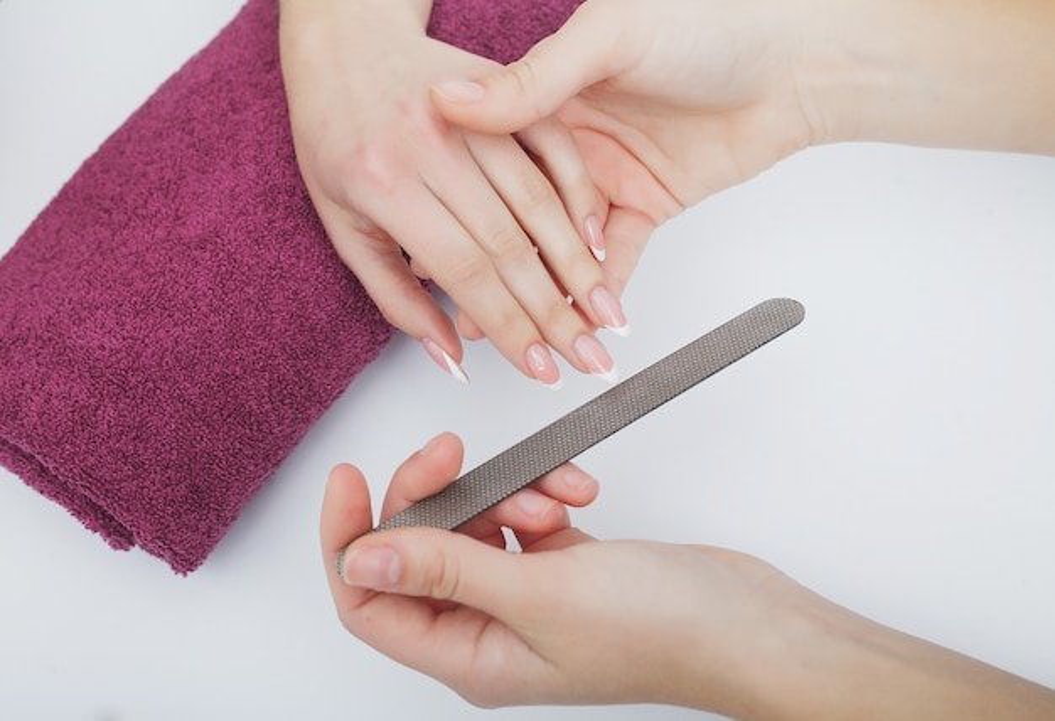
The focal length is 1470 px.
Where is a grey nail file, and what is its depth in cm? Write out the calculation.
Location: (599, 416)
Endpoints: (380, 528), (797, 302)
Apparent size = sqrt((797 - 380)^2 + (528 - 302)^2) = 474 px
Actual size ≈ 15.9 cm
Distance from the camera = focal length * actual size / apparent size = 1470 * 15.9 / 474 = 49.3 cm
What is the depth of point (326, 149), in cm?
52.4
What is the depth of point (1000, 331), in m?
0.588
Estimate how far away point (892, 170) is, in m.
0.614
